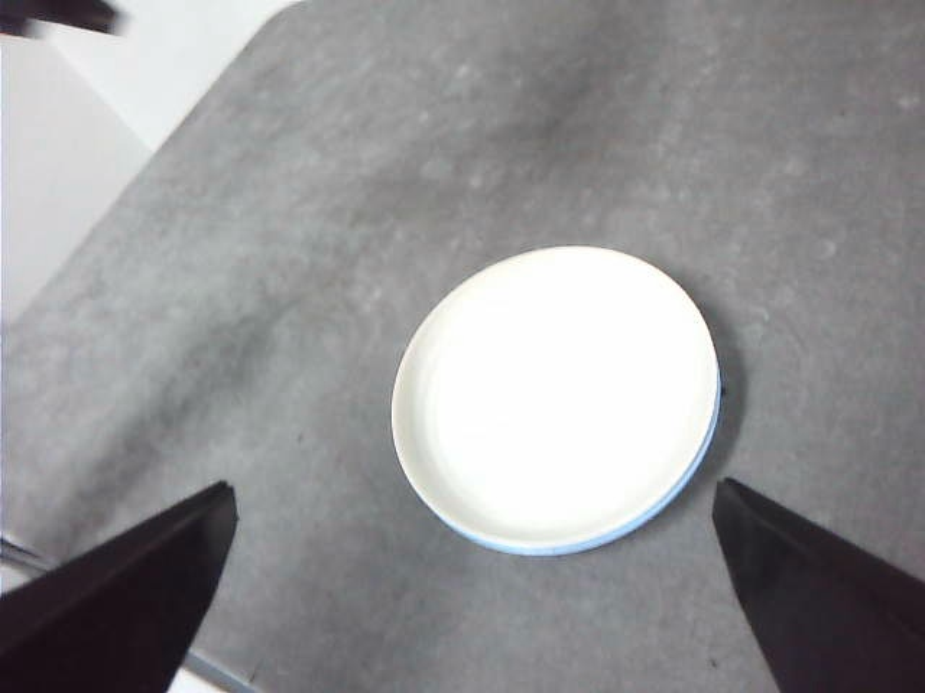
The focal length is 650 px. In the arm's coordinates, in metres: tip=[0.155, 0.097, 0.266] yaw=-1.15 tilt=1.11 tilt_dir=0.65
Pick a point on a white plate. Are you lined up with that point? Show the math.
White plate: pixel (557, 393)
Spot straight below the gripper: below the image
Gap right in the image ≈ -0.047 m
Gap up in the image ≈ 0.189 m
Image right, in the arm's axes = (cos(yaw), sin(yaw)) = (cos(-1.15), sin(-1.15)) = (0.408, -0.913)
Image up, in the arm's axes = (-sin(yaw), cos(yaw)) = (0.913, 0.408)
Move = gap right × image right + gap up × image up = -0.047 × (0.408, -0.913) + 0.189 × (0.913, 0.408) = (0.153, 0.120) m
Target = tip + move = (0.155, 0.097) + (0.153, 0.120) = (0.308, 0.217) m
Distance to move = √(0.153² + 0.120²) = 0.194 m
Lined up (within 0.02 m)? 0.194 ≥ 0.02, so no
